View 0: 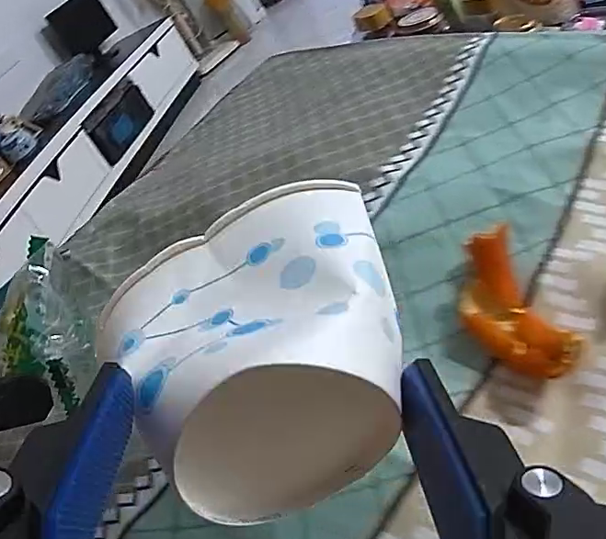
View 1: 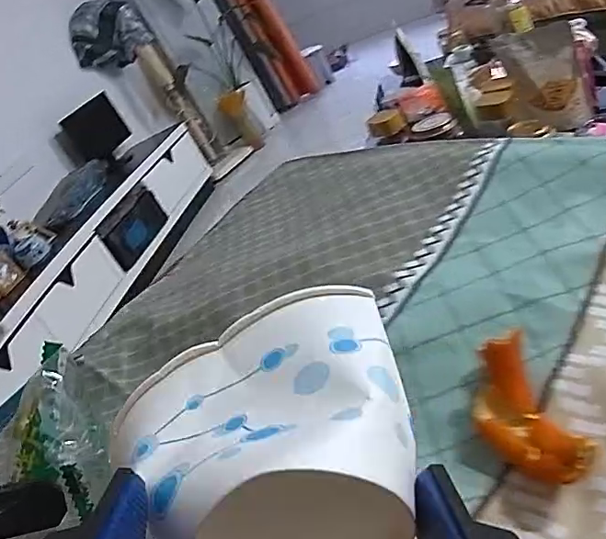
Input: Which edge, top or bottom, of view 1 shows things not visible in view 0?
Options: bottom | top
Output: top
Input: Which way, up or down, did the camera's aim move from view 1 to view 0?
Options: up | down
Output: down
